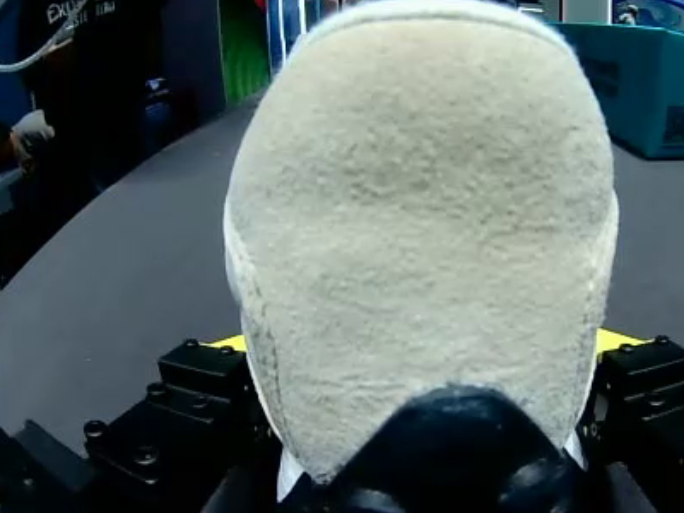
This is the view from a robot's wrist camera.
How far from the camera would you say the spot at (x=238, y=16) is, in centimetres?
420.3cm.

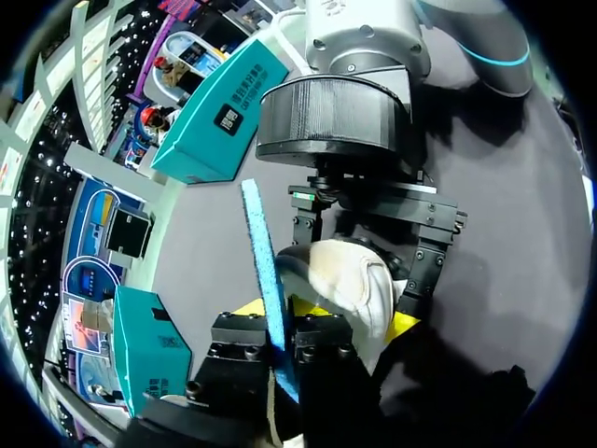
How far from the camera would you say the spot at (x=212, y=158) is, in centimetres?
33.7cm.

